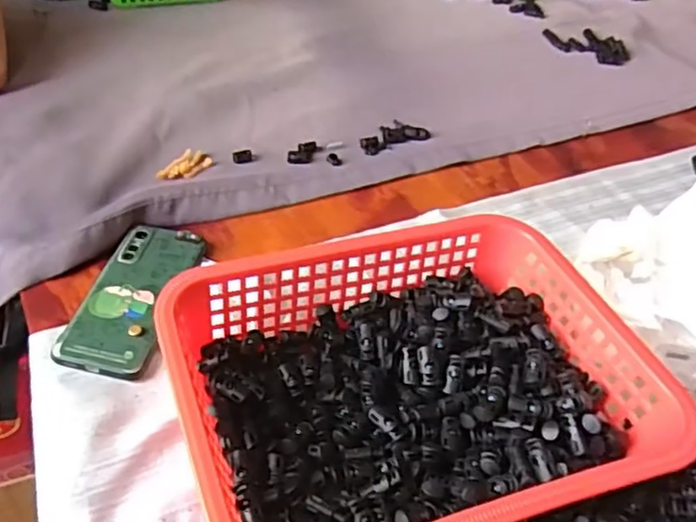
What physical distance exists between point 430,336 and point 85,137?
0.423 metres

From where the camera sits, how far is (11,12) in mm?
821

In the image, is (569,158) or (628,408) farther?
(569,158)

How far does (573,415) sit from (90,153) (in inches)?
19.45

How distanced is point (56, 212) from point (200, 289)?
22.2cm

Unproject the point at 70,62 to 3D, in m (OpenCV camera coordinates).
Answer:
(-0.347, -0.248, 0.758)

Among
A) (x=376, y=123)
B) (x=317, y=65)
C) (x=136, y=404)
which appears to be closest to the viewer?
(x=136, y=404)

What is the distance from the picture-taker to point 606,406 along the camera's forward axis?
0.450 m

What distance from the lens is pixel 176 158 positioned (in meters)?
0.632

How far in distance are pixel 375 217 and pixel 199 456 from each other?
13.43 inches

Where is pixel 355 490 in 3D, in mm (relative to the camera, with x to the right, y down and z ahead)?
(3, 140, 387)

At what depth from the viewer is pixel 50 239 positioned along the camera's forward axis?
509 millimetres

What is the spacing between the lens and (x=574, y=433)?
0.413m

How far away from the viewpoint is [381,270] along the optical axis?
490 mm

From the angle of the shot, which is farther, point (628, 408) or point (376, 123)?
point (376, 123)

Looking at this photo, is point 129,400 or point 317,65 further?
point 317,65

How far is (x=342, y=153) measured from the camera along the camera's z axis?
0.682 metres

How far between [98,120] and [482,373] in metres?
0.484

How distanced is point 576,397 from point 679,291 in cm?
14.5

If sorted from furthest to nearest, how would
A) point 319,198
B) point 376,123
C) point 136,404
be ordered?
point 376,123 > point 319,198 > point 136,404

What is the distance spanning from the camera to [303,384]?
44.7 centimetres

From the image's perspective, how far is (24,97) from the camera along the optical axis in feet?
2.271

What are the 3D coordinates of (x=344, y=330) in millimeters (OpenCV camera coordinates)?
(-4, 53, 484)
